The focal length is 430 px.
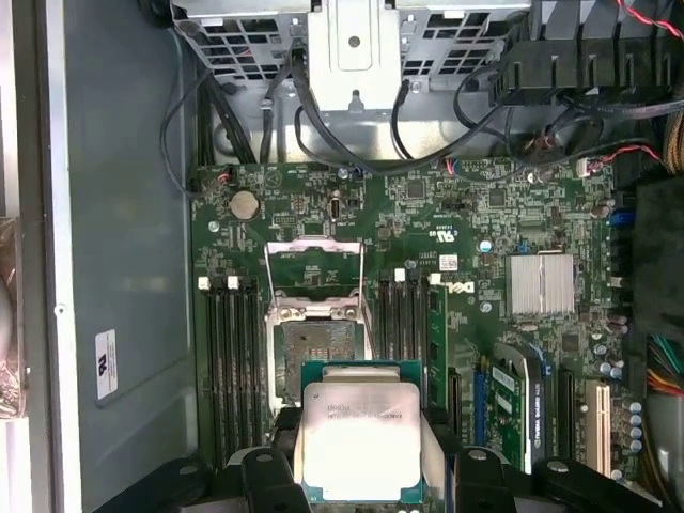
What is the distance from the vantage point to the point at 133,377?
0.732ft

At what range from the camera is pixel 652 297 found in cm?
26.4

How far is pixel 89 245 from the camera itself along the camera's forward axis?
0.186 meters

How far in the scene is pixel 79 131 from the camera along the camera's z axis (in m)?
0.179

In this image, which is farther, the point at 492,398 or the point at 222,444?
the point at 222,444

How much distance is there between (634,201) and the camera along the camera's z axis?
0.934ft

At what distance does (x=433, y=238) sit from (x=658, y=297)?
14.3 centimetres

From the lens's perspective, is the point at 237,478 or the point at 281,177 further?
the point at 281,177

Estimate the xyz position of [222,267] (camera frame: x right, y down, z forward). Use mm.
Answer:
(-84, 5, 307)

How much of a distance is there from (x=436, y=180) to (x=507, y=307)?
0.341ft

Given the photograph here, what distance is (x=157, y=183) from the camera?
0.850 ft

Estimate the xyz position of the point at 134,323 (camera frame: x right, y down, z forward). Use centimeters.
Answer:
(-11.0, 3.3, 22.6)

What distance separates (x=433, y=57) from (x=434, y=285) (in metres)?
0.152

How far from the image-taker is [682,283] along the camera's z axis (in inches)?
9.49

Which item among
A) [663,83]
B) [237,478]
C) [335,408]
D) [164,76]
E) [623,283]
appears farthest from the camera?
[623,283]

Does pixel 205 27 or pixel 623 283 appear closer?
pixel 205 27

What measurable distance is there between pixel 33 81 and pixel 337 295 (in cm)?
20.8

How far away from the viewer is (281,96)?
0.317 meters

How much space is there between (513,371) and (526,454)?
0.152ft

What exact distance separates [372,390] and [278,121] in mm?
231

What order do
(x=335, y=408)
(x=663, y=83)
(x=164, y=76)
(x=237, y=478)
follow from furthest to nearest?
(x=164, y=76)
(x=663, y=83)
(x=335, y=408)
(x=237, y=478)

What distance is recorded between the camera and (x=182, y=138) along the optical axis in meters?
0.296

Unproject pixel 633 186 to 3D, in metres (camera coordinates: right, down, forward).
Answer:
(0.198, -0.050, 0.283)
